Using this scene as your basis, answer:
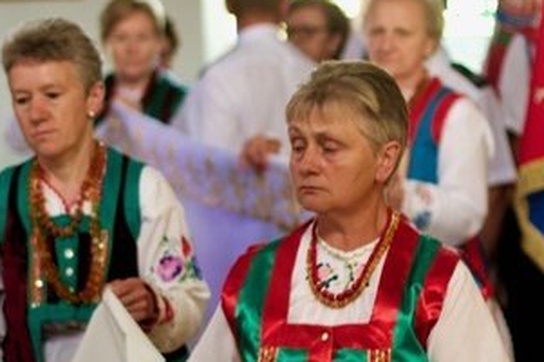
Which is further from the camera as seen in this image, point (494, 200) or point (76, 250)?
point (494, 200)

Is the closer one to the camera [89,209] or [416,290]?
[416,290]

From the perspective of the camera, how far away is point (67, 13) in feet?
27.8

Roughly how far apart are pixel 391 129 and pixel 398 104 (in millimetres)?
56

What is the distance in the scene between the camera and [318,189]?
9.43 ft

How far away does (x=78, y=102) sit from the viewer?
11.6ft

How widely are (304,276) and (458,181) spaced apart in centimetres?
148

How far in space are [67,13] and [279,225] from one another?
12.0 ft

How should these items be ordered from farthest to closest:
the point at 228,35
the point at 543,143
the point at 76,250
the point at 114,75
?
the point at 228,35
the point at 114,75
the point at 543,143
the point at 76,250

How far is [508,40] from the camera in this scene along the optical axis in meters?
5.65

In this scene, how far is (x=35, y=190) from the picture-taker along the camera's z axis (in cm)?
359

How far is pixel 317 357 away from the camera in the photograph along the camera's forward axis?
9.47 ft

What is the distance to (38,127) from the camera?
11.5 ft

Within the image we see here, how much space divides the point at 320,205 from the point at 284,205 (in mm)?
2155

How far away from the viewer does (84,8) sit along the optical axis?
841 cm

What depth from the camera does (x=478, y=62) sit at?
8.59 m

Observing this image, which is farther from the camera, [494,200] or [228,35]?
[228,35]

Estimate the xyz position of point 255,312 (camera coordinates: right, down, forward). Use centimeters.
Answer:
(-3, 22, 297)

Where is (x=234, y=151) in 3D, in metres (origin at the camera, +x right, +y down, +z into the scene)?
(-0.11, -0.09, 5.32)

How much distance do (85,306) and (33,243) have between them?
166mm

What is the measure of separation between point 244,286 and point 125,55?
10.4 ft

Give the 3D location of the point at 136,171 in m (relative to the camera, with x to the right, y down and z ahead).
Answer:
(-0.28, -0.02, 3.64)

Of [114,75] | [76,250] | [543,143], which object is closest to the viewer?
[76,250]
